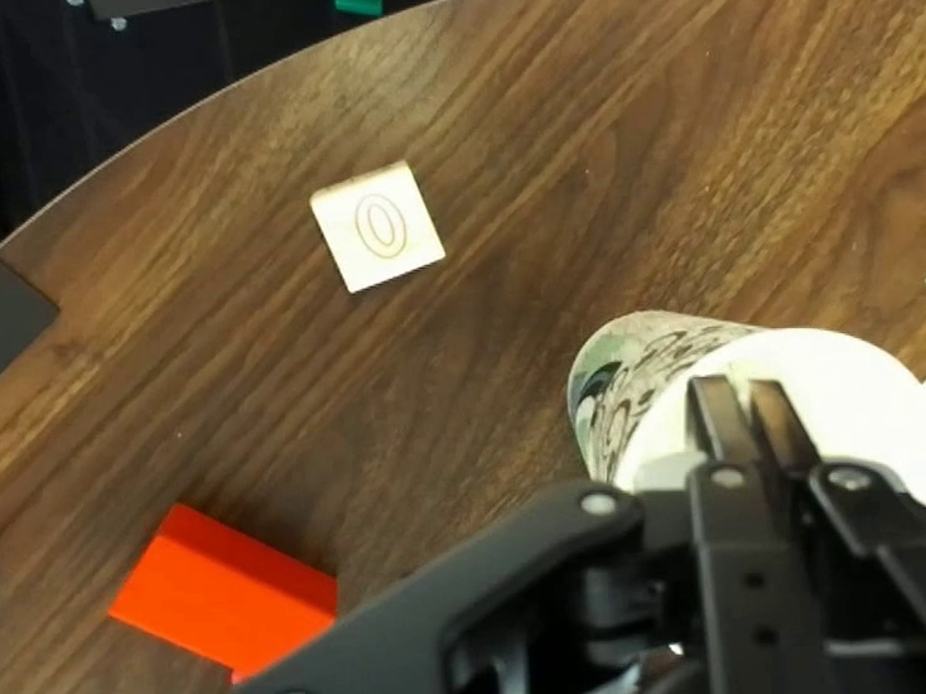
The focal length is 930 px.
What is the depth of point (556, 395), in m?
0.332
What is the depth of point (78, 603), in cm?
30.6
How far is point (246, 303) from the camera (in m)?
0.301
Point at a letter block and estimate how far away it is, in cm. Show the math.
Location: (380, 225)
Edges: (356, 177), (397, 276)
Span in pixels = √((397 − 356)² + (276 − 177)²) = 107 px
True span ≈ 3.2 cm
Distance from the camera = focal length × true span ÷ span in pixels = 930 × 3.2 ÷ 107 = 27.8 cm
